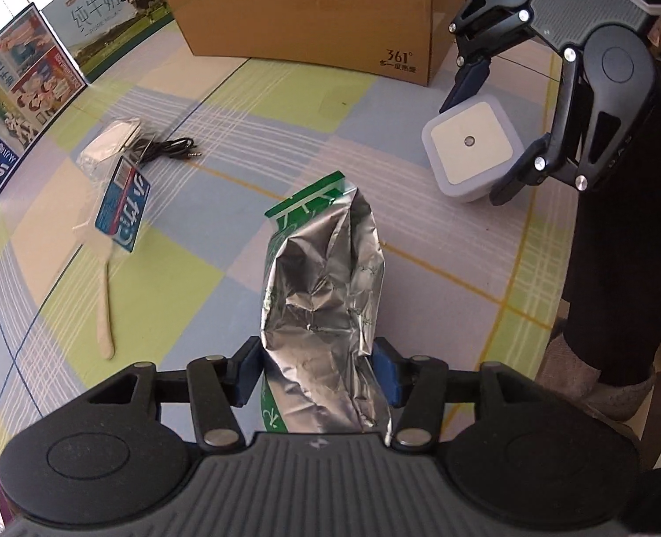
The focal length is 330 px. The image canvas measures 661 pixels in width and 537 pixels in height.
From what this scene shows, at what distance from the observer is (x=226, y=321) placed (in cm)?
22.7

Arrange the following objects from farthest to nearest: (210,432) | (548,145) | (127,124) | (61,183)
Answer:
(61,183) > (127,124) > (548,145) > (210,432)

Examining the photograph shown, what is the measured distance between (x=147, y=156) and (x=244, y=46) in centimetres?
16.6

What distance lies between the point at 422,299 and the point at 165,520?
0.652 ft

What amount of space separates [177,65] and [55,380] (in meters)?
0.43

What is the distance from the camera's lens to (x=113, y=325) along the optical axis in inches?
9.27

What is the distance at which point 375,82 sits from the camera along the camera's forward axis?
0.993ft

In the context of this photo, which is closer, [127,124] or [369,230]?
[369,230]

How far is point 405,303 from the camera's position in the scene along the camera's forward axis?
21.4 centimetres

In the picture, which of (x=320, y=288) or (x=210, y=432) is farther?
(x=320, y=288)

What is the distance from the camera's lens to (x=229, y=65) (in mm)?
353

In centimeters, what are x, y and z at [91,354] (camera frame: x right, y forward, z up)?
(-20.8, 22.7, -7.5)

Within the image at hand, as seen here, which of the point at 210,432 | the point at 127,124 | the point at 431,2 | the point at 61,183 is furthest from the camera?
the point at 61,183

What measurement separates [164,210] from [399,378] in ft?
0.86

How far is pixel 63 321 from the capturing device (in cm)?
24.2

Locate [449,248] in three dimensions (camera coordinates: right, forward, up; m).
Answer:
(0.086, 0.227, 0.015)

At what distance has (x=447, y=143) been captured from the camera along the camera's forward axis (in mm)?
186

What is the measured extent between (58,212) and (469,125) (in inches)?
17.05

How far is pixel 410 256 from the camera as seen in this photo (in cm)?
22.8

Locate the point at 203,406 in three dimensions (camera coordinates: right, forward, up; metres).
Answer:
(-0.031, 0.073, -0.035)

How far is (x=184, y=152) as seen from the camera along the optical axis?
0.28m

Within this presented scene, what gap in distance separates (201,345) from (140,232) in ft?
0.43

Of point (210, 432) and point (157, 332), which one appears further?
point (157, 332)
